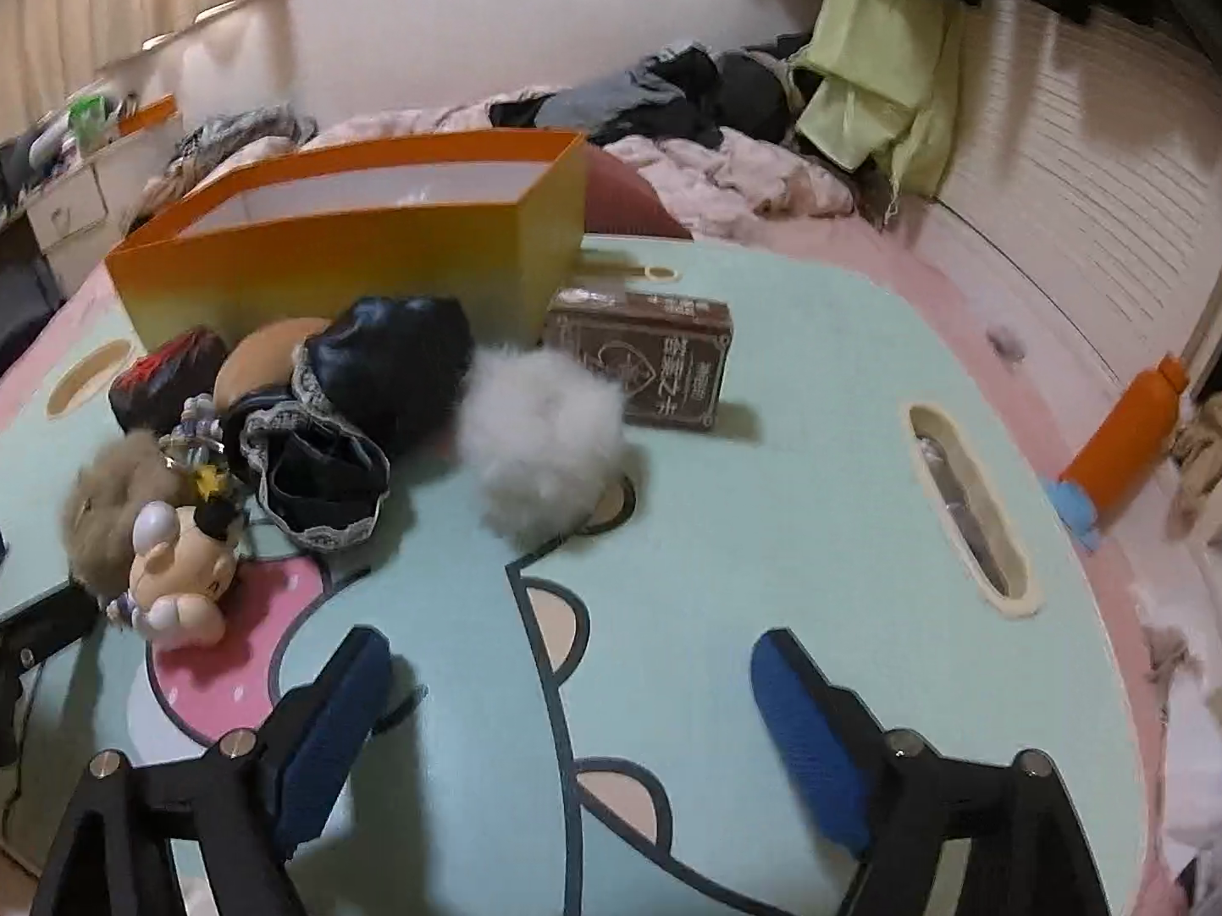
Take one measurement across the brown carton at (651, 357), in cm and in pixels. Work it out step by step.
True span ≈ 5.5 cm
Edges: (543, 339), (726, 371)
Span in pixels = √((726 - 543)² + (371 - 339)²) = 186 px
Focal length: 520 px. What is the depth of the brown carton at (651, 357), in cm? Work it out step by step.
Depth = focal length × true span / span in pixels = 520 × 5.5 / 186 = 15.4 cm
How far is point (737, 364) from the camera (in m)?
0.194
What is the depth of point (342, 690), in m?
0.086
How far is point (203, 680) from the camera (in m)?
0.109
